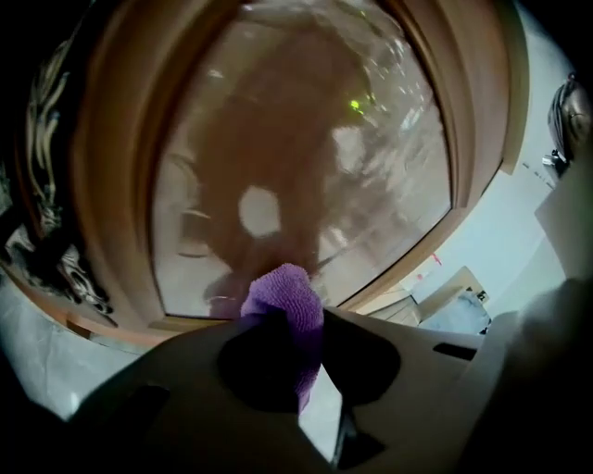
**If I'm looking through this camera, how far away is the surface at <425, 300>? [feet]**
5.3

